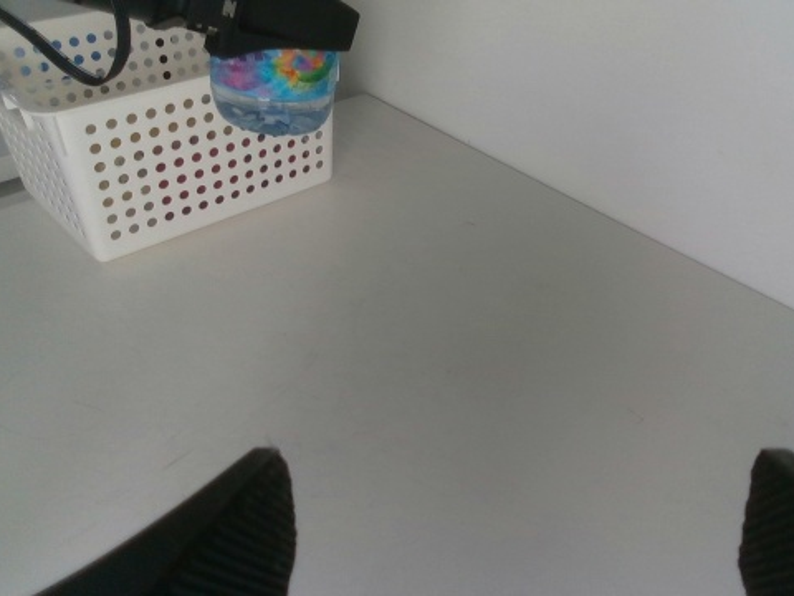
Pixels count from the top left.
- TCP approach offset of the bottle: 28.1cm
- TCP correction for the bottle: left by 11.1cm, up by 4.5cm
